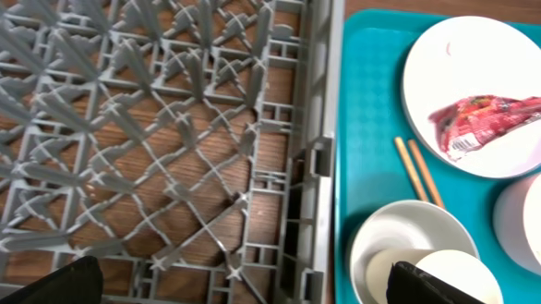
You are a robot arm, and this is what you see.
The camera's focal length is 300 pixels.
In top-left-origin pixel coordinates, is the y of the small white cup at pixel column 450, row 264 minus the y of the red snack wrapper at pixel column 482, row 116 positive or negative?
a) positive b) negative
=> a) positive
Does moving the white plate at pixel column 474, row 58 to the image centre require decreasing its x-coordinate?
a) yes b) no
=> a) yes
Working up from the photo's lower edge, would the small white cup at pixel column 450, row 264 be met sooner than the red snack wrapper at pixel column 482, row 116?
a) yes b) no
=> a) yes
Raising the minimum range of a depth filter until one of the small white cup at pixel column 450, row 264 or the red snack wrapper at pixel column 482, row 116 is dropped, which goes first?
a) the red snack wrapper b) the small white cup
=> b) the small white cup
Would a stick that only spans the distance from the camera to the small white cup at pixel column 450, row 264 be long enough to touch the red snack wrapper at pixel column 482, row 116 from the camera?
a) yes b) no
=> b) no
